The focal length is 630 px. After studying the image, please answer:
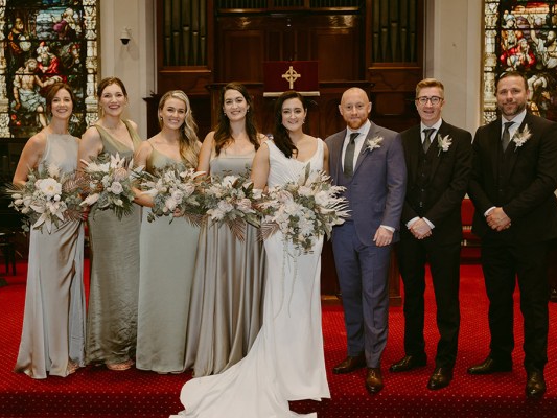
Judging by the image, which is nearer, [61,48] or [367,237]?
[367,237]

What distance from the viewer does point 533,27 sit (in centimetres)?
1066

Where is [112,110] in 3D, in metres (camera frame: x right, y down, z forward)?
(-1.11, -0.66, 4.17)

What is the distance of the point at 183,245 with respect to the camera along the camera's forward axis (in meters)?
4.13

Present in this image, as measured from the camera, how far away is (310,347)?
3741mm

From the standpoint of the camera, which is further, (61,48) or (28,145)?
(61,48)

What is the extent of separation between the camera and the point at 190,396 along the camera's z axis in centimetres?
369

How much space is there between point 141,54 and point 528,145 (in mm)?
8068

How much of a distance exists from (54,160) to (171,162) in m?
0.80

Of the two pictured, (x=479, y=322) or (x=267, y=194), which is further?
(x=479, y=322)

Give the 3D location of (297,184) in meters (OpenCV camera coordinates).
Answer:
(0.11, -0.14, 3.59)

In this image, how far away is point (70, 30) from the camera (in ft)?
36.1

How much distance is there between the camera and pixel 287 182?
364 cm

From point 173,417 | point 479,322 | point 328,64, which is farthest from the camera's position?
point 328,64

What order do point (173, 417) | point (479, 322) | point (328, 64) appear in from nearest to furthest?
point (173, 417) < point (479, 322) < point (328, 64)

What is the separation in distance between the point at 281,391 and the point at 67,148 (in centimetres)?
216

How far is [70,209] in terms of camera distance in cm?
399

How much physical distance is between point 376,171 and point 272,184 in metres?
0.65

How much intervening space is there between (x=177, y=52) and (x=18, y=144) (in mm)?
3013

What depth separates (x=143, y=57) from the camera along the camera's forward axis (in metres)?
10.6

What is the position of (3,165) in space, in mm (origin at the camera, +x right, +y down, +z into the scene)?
(-4365, -689, 9922)

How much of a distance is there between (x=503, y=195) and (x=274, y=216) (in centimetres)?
146

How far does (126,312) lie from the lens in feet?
13.8
